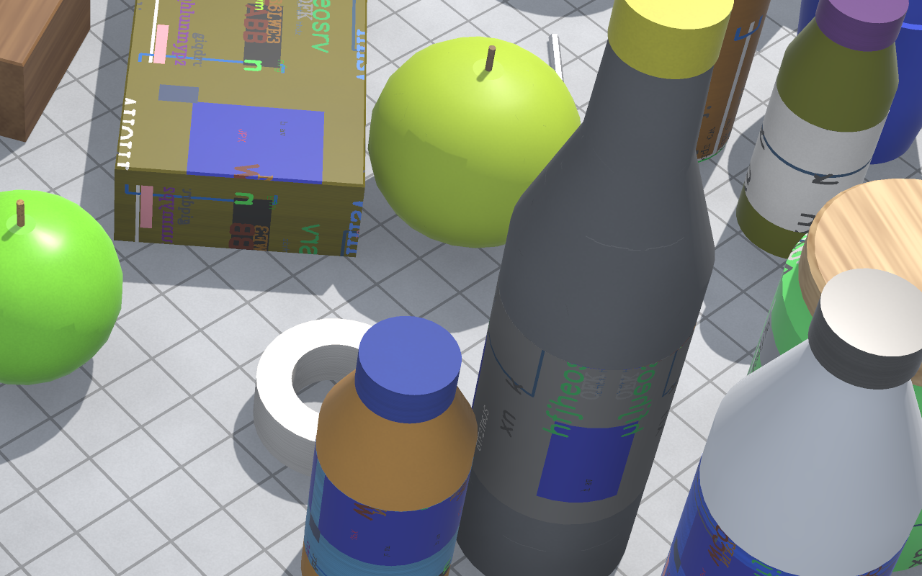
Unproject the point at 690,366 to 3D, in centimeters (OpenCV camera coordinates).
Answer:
(8.3, 2.8, 78.0)

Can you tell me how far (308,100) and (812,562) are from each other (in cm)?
29.7

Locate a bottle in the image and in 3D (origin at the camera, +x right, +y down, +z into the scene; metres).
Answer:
(596,307), at (0.038, 0.005, 0.602)

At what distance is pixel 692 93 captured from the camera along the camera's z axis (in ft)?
1.855

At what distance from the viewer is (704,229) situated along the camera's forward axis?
0.608 metres

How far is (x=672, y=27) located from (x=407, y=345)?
13.5 cm

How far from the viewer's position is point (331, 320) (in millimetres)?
748

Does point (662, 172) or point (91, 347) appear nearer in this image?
point (662, 172)

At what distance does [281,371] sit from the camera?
28.72 inches

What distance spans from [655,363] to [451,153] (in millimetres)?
159

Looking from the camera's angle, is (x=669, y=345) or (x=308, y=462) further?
(x=308, y=462)

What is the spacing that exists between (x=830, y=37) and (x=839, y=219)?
0.100 meters

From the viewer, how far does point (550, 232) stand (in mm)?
602

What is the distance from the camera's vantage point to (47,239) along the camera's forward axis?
0.701 metres

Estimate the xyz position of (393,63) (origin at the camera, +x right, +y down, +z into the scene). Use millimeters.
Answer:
(-27, -90, 869)

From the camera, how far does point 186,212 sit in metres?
0.775

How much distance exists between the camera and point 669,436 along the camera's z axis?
2.482 feet

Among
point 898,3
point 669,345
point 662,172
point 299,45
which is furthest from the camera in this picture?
point 299,45
